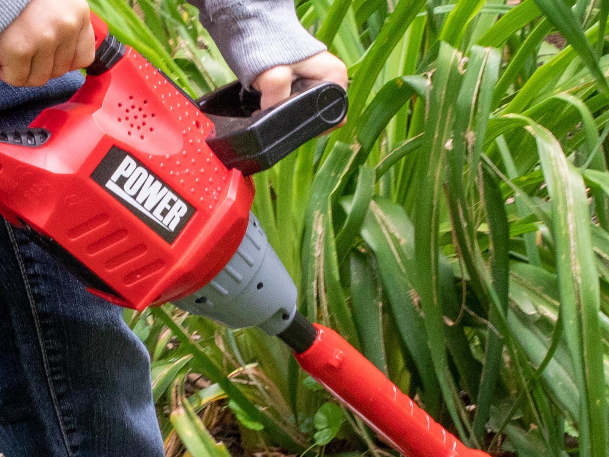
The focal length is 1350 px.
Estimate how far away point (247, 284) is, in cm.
98.6
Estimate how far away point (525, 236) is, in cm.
126.4
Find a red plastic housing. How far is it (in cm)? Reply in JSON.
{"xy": [88, 168], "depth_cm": 91.3}
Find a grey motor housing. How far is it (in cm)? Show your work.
Position in the image: (248, 288)
Endpoints: (210, 317), (280, 262)
Span in the image = sqrt((280 - 210)**2 + (317 - 262)**2) = 89 px
Physical span ~ 6.6 cm
Distance = focal length * physical span / span in the image = 1350 * 6.6 / 89 = 100.1 cm
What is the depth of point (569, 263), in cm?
107.8
